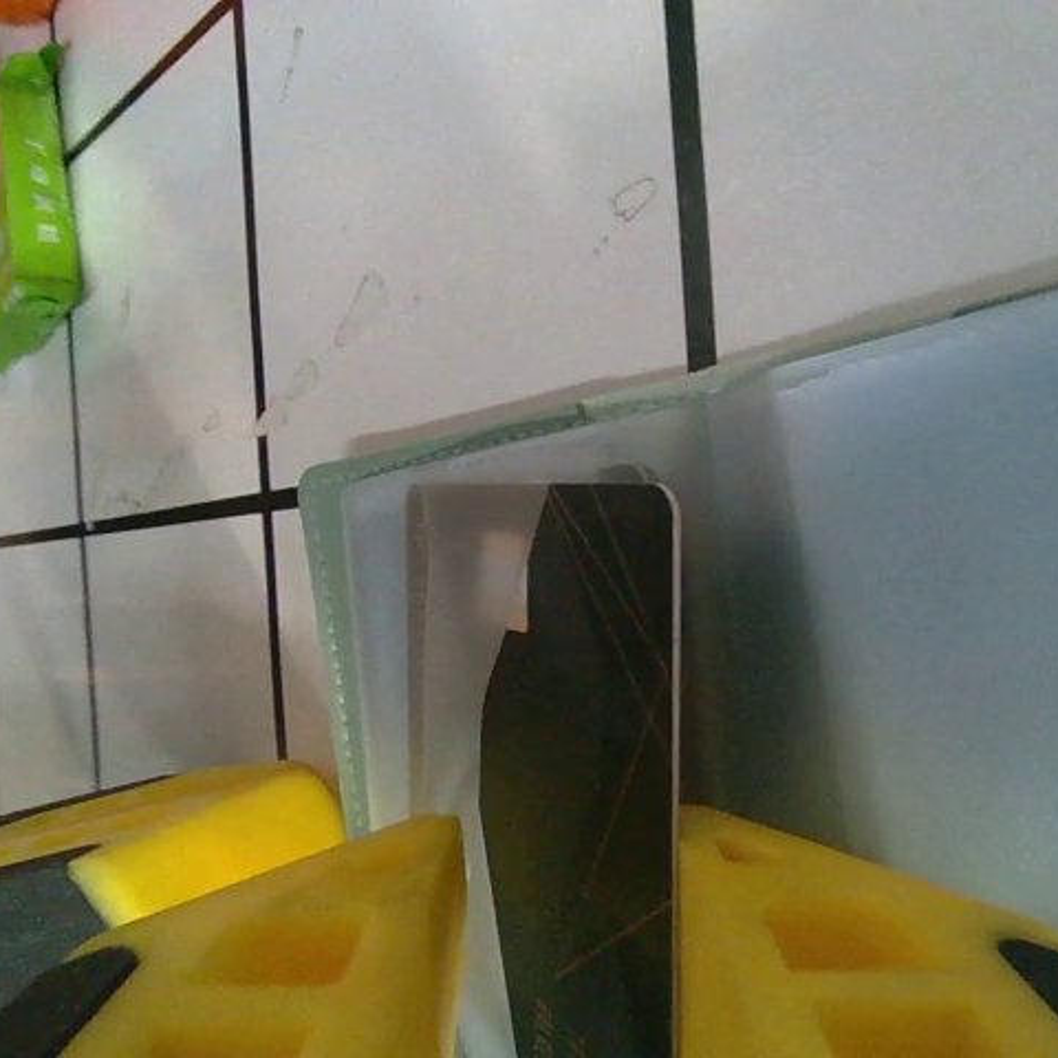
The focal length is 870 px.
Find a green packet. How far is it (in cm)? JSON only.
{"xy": [23, 210], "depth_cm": 22.1}
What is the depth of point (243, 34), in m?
0.168
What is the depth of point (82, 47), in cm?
22.2
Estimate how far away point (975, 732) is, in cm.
7.8
